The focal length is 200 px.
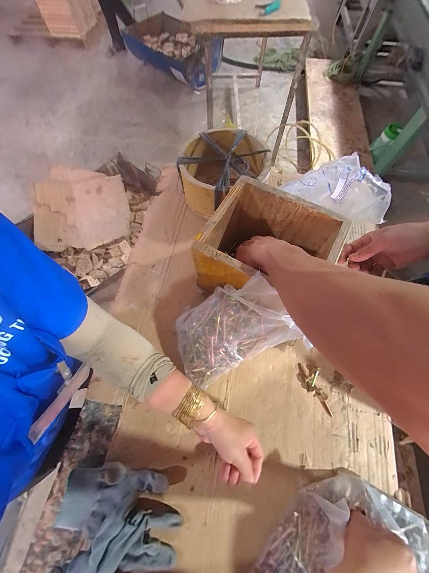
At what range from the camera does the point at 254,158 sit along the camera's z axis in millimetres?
528

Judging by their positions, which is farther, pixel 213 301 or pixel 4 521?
pixel 4 521

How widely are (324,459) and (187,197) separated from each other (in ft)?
2.092

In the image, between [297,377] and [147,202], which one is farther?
[147,202]

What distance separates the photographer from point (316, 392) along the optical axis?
397 millimetres

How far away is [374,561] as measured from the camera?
9.23 inches

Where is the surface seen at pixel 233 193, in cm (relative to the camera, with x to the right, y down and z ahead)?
(3.3, -16.3, 35.2)

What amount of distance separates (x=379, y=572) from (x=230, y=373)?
0.283m

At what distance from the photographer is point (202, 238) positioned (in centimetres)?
32.1

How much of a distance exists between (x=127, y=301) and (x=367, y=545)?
52.8 cm

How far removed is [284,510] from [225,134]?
2.646 ft

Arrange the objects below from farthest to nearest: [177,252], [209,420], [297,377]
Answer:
[177,252]
[297,377]
[209,420]

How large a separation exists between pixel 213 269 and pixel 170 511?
0.402 m

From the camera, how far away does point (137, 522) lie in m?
0.303

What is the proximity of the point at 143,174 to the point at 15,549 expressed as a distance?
211.9cm

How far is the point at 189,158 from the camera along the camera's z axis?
0.485 metres

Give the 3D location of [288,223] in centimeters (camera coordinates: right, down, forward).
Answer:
(14.5, -12.4, 39.2)

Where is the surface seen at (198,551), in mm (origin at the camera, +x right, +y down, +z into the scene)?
(-24, 414, 314)

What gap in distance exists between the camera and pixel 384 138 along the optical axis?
1776mm

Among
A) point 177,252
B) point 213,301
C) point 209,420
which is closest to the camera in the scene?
point 209,420

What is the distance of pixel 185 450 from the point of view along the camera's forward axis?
0.360 m

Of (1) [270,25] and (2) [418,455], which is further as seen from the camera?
(2) [418,455]

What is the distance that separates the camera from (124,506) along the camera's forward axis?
0.307m
